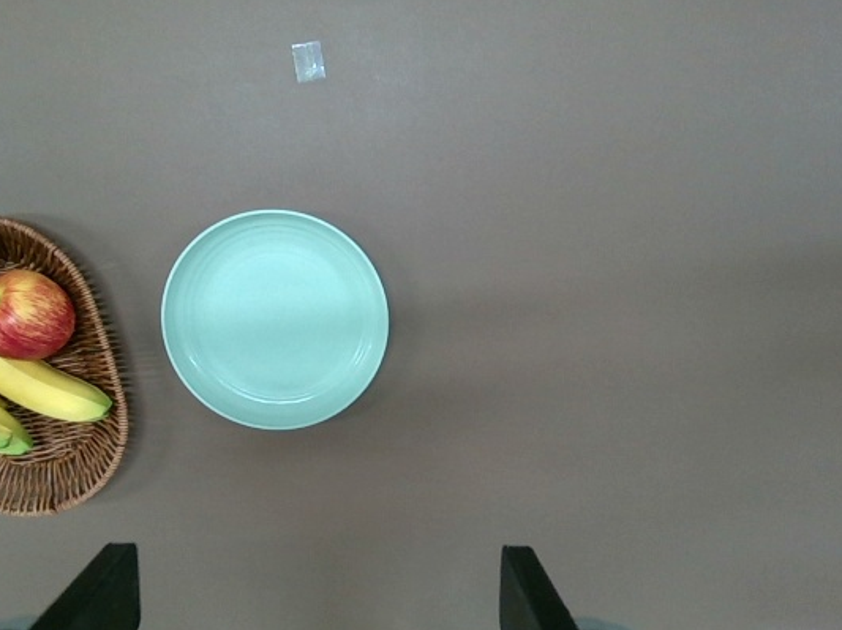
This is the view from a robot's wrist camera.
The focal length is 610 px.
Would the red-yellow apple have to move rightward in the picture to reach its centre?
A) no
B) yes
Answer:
B
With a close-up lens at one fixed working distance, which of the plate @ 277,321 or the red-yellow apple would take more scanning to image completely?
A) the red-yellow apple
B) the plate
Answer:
B
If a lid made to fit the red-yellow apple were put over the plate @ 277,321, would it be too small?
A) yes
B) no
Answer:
A
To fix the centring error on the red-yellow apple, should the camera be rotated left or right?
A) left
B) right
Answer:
A
